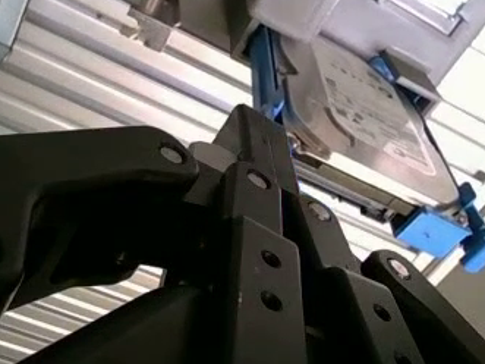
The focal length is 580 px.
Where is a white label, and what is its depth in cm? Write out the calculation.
Position in the image: (369, 112)
Endpoints: (319, 67), (428, 158)
Size in pixels = sqrt((428 - 319)**2 + (158 - 67)**2) = 142 px
Physical size ~ 7.3 cm
Distance from the camera = focal length * physical size / size in pixels = 580 * 7.3 / 142 = 29.8 cm
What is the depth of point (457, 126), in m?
0.41
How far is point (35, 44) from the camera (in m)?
0.37
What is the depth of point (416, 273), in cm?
11.7
